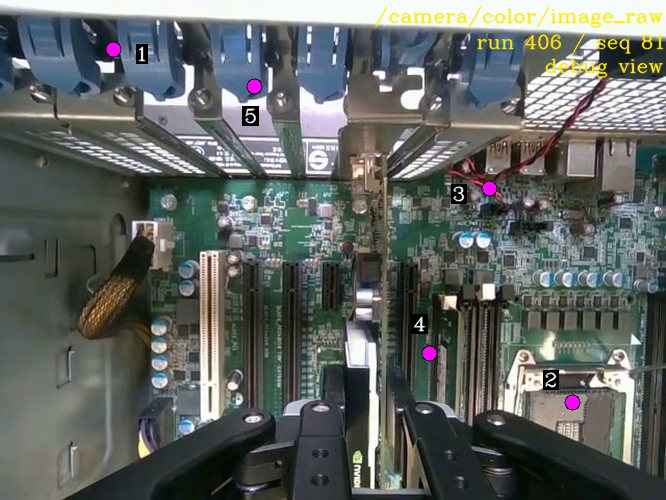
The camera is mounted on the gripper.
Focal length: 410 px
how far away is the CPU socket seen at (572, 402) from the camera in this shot Close to 8.9in.
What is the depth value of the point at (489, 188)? Depth: 7.9in.
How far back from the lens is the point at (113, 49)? The point at (113, 49) sits about 3.9in away.
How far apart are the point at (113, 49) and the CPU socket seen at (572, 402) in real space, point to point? They're about 10.4in apart.
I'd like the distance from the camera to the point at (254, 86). 3.8in, roughly.
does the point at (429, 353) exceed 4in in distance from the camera Yes.
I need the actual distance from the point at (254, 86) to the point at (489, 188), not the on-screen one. Somewhere around 5.6in.
